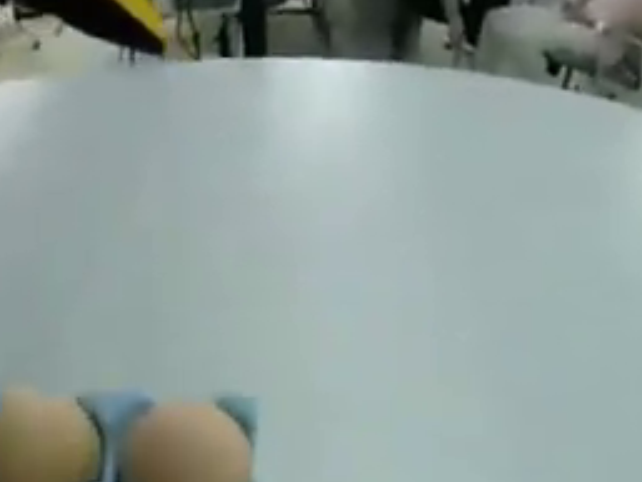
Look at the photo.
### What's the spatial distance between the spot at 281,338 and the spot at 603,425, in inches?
6.0 in

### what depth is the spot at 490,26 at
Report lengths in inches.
74.2 in

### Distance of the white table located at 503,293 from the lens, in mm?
263 mm

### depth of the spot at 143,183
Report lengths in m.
0.313 m

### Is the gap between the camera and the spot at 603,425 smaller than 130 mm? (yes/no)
No

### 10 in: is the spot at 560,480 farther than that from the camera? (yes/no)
No

